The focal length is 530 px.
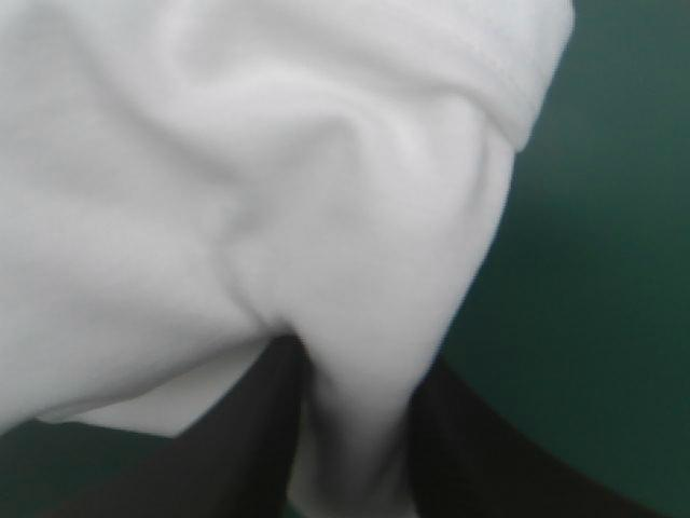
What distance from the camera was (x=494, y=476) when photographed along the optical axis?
69 millimetres

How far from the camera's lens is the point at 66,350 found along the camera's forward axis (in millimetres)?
134

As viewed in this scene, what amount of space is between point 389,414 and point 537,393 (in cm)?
7.4

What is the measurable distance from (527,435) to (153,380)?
11.2cm

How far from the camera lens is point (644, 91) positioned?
5.21 inches

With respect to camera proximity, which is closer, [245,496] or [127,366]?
[245,496]

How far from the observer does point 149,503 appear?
0.060 m

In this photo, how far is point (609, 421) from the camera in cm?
16.1

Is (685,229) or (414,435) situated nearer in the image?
(414,435)

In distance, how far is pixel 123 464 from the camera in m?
0.183

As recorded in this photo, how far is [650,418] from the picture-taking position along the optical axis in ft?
0.523

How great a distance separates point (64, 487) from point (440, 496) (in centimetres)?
16.4

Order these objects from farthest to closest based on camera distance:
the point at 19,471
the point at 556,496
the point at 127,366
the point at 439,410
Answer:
the point at 19,471, the point at 127,366, the point at 439,410, the point at 556,496

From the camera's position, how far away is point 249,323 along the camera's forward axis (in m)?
0.126

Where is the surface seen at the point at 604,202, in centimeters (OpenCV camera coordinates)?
(6.8, -0.8, 14.1)

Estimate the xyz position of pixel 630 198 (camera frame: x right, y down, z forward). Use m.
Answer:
(0.075, -0.009, 0.140)

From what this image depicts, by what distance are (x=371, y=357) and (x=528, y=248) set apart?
0.219 ft
